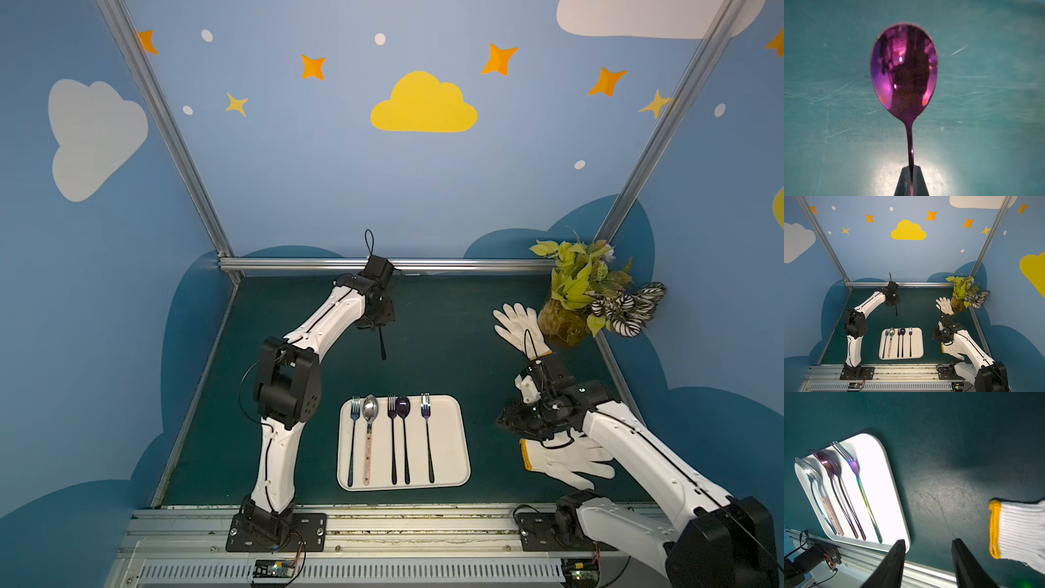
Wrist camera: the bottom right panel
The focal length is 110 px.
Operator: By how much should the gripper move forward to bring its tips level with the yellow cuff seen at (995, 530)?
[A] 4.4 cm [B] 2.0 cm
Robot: A
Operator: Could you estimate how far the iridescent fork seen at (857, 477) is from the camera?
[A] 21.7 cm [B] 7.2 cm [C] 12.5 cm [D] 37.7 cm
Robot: A
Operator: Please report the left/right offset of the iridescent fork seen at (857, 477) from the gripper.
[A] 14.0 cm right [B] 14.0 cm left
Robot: B
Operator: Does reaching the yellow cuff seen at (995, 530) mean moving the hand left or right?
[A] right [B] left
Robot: A
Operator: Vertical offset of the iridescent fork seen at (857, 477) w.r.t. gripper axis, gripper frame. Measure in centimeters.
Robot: 0.8 cm up
